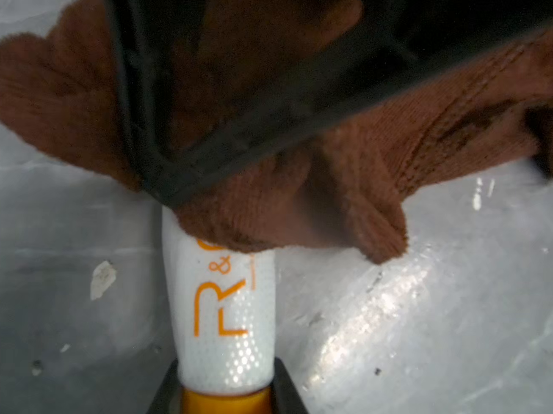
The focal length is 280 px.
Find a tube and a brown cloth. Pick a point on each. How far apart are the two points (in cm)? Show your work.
Tube: pixel (221, 283), depth ≈ 8.4 cm
Brown cloth: pixel (543, 98), depth ≈ 10.3 cm
Difference across the image ≈ 13.0 cm
Depth difference = 10.3 - 8.4 = 1.9 cm
Straight-line distance = √(difference across the image² + depth difference²) = √(13.0² + 1.9²) = 13.1 cm
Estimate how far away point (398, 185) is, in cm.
10.3
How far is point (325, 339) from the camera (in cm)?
10.4
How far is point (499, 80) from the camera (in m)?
0.103
